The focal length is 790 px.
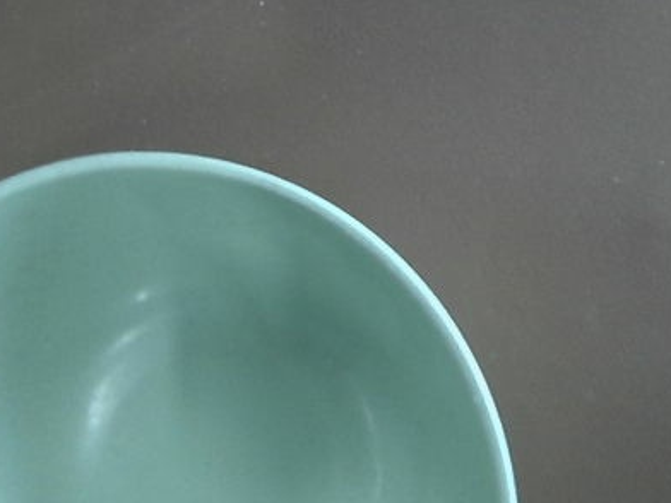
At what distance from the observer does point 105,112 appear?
21.1 centimetres

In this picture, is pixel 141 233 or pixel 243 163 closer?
pixel 141 233

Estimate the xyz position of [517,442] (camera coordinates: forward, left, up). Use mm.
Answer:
(190, -44, -46)

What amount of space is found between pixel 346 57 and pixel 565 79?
2.20 inches

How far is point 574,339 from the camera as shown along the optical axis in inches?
7.44

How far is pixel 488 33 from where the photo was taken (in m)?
0.196

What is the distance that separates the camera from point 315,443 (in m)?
0.195

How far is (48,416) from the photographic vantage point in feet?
0.648

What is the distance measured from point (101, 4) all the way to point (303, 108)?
0.201 feet

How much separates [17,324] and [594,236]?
136 mm

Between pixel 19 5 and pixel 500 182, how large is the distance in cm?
13.5

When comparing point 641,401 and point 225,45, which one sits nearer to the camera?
point 641,401

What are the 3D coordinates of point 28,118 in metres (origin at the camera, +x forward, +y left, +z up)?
(0.215, 0.080, 0.035)

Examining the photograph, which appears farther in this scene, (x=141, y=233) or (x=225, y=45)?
(x=225, y=45)

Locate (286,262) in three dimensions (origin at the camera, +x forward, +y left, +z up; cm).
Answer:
(19.1, 1.1, -0.3)

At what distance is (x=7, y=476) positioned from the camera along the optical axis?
0.641 feet

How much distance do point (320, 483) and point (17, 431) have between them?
0.234 feet

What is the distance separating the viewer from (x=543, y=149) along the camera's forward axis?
0.192m

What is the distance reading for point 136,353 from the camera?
7.88 inches

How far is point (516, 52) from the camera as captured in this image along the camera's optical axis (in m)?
0.194

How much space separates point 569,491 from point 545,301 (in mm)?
46
